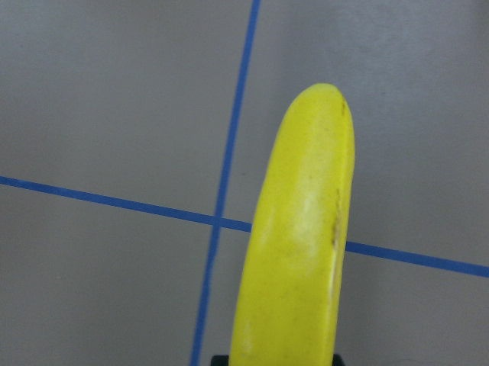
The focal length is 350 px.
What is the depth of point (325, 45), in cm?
39.8
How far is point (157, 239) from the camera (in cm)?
42.1
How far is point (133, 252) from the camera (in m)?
0.43
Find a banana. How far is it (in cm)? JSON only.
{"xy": [286, 316], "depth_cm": 12.3}
